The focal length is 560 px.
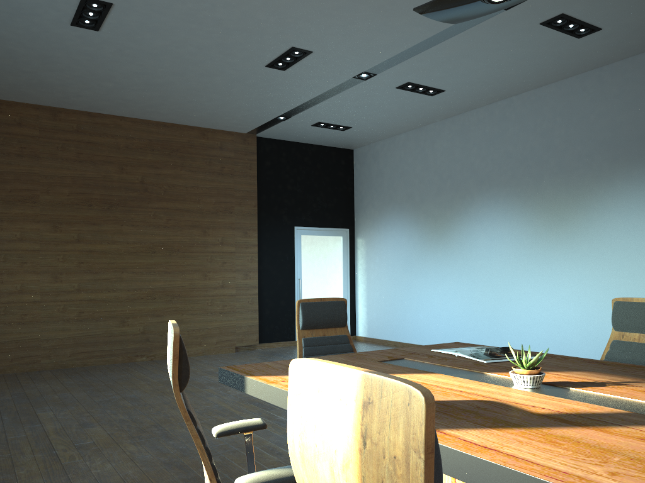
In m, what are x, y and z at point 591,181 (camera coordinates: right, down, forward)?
(3.24, -1.04, 6.73)

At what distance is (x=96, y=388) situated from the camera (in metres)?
6.45

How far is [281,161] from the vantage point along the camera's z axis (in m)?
9.99

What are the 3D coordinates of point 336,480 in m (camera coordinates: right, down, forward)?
(0.02, 0.37, 0.97)

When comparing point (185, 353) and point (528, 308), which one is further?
point (528, 308)

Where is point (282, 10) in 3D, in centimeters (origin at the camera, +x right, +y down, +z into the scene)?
(-37, -236, 511)

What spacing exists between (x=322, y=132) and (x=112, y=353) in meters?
4.91

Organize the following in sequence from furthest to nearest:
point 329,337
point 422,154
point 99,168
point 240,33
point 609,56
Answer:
point 422,154 > point 99,168 > point 609,56 > point 240,33 > point 329,337

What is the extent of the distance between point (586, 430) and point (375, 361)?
4.82ft

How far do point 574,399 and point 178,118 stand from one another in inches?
303

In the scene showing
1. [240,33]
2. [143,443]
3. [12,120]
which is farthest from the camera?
[12,120]

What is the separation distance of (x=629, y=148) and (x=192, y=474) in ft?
19.0

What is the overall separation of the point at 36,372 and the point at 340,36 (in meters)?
5.88

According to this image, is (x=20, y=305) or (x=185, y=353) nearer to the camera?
(x=185, y=353)

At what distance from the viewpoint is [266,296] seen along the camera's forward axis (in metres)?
9.76

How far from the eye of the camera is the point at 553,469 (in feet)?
4.48

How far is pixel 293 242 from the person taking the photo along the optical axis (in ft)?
33.1

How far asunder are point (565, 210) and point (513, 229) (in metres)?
0.83

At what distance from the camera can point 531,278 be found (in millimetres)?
7441

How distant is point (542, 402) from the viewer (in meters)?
2.08

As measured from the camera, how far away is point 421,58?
6306mm

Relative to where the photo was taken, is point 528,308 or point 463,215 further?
point 463,215

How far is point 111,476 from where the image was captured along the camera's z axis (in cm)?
359
